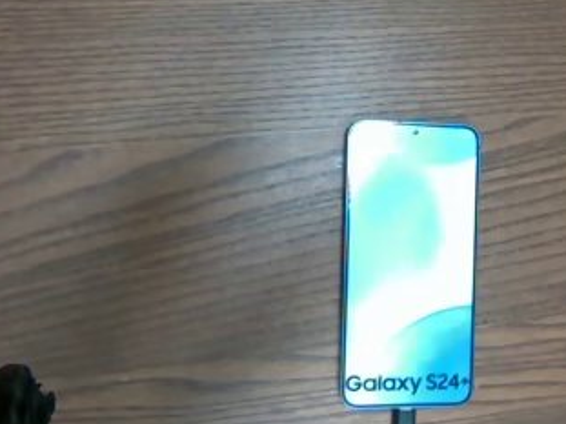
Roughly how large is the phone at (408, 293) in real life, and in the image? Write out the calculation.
Physical span ≈ 15.8 cm
Edge pixels: (405, 407), (413, 123)
Span in the image = √((413 − 405)² + (407 − 123)²) = 284 px
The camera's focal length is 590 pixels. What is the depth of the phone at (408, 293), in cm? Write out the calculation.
Depth = focal length × physical span / span in the image = 590 × 15.8 / 284 = 32.8 cm
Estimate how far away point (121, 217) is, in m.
0.31
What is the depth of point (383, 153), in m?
0.33
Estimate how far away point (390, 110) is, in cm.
33.5
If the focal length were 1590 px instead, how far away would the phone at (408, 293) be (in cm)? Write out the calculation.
Depth = focal length × physical span / span in the image = 1590 × 15.8 / 284 = 88.5 cm
